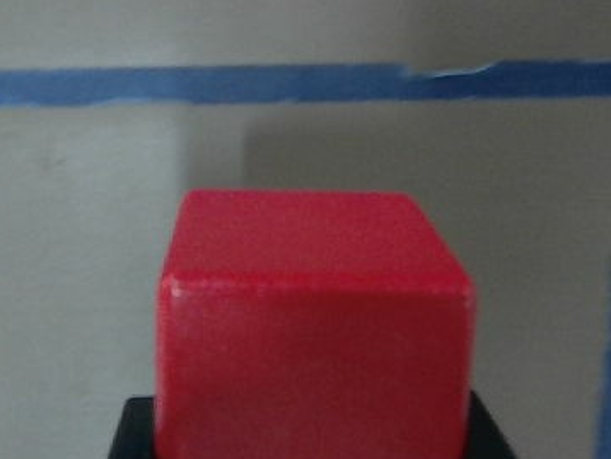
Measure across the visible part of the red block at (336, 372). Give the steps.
True size: about 5.0 cm
Opposite edges: (158, 368), (468, 376)
Size in pixels = sqrt((468 - 158)^2 + (376 - 368)^2) = 310 px
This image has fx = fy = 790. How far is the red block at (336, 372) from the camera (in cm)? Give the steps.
Distance from the camera = focal length * true size / size in pixels = 790 * 5.0 / 310 = 12.7 cm
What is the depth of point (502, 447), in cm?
13.0
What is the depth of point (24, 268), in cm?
22.4
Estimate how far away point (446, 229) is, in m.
0.217
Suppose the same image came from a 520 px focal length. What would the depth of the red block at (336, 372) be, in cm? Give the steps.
Distance from the camera = focal length * true size / size in pixels = 520 * 5.0 / 310 = 8.4 cm
